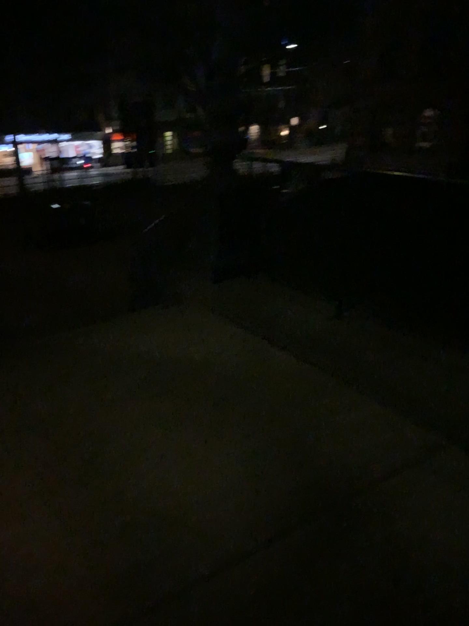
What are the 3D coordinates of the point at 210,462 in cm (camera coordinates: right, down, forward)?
(-11, 72, 241)

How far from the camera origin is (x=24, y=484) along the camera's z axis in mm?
2270

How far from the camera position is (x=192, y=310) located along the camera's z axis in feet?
14.0

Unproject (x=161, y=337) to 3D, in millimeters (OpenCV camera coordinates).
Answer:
(-528, 228, 3799)

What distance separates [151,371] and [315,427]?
1.14 metres

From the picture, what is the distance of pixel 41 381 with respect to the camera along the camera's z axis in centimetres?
317

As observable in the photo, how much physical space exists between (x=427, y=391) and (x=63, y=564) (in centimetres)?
193

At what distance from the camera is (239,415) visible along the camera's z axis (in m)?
2.79

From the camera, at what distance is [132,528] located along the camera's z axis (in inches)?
79.7

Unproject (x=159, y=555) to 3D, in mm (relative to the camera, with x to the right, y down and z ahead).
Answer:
(-273, 908, 1900)

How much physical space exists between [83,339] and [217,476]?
1879 millimetres

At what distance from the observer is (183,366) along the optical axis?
132 inches

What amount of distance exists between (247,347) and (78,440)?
139 centimetres

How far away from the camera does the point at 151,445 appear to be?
2535mm

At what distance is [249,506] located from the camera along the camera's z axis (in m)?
2.14

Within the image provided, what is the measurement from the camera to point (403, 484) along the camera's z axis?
2.26 metres
